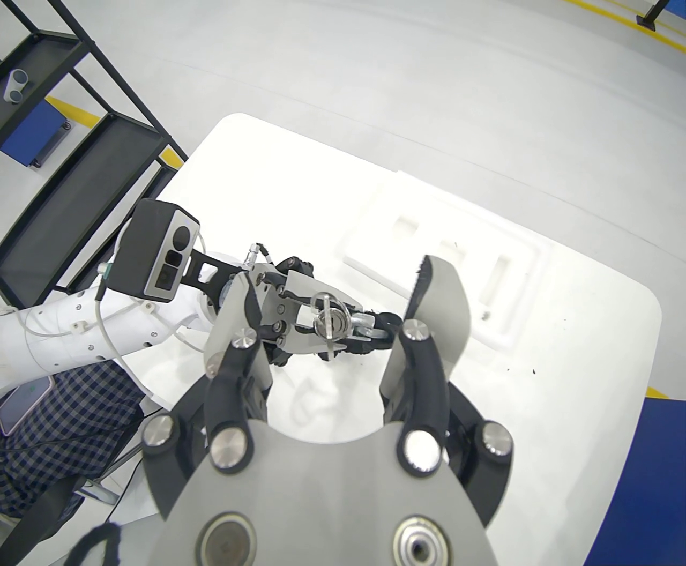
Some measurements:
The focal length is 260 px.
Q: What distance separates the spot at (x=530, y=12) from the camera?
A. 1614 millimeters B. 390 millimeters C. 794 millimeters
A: A. 1614 millimeters
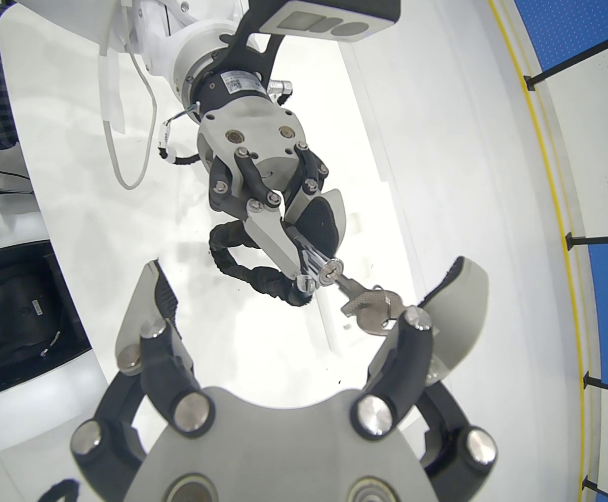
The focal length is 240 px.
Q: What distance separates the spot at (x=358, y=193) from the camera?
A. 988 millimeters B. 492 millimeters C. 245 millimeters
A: B. 492 millimeters
